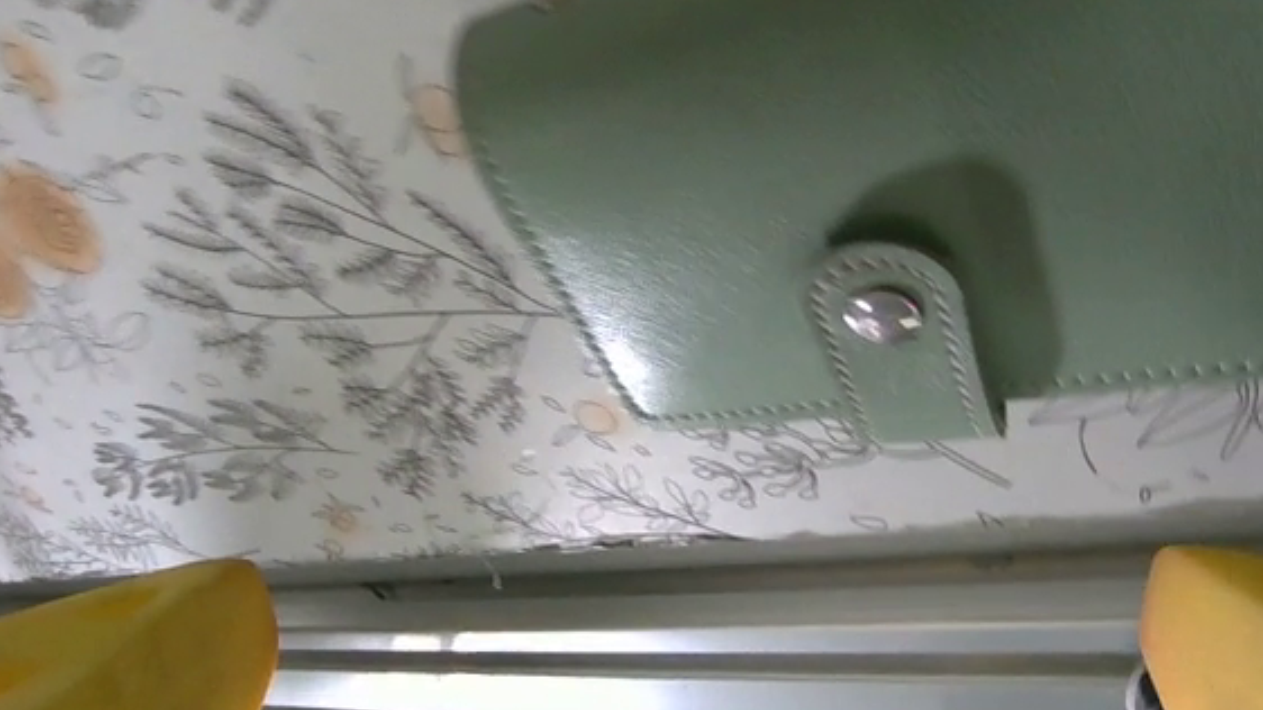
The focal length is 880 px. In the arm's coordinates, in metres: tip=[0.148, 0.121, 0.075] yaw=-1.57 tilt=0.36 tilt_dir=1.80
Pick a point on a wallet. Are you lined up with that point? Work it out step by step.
Wallet: pixel (933, 144)
Where the gripper would land: (808, 359)
Gap right in the image: about 0.014 m
Gap up in the image: about 0.036 m
Image right, in the arm's axes = (cos(yaw), sin(yaw)) = (cos(-1.57), sin(-1.57)) = (0.001, -1.000)
Image up, in the arm's axes = (-sin(yaw), cos(yaw)) = (1.000, 0.001)
Move = gap right * image right + gap up * image up = 0.014 * (0.001, -1.000) + 0.036 * (1.000, 0.001) = (0.036, -0.014) m
New position = tip + move = (0.148, 0.121) + (0.036, -0.014) = (0.184, 0.107) m
Distance to move = sqrt(0.036^2 + (-0.014)^2) = 0.039 m
Lined up (within 0.02 m)? 0.039 >= 0.02, so no
